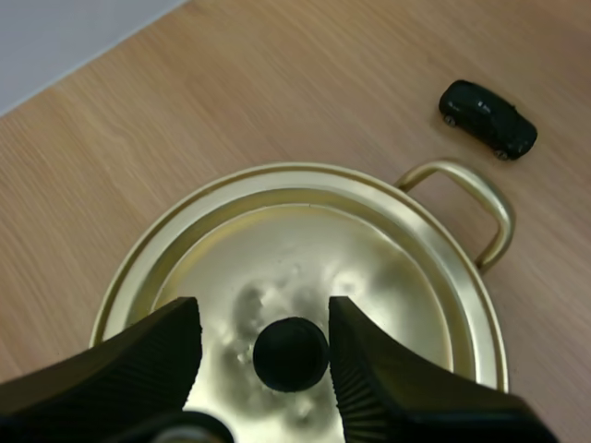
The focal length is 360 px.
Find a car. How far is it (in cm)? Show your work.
Location: (488, 117)
Edge pixels: (445, 91), (530, 147)
Size in pixels = sqrt((530 - 445)^2 + (147 - 91)^2) = 102 px
Physical size: about 6.7 cm
Depth = focal length * physical size / size in pixels = 360 * 6.7 / 102 = 23.6 cm
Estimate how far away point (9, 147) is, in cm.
27.4
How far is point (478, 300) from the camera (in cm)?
15.0
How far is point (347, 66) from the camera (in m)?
0.28
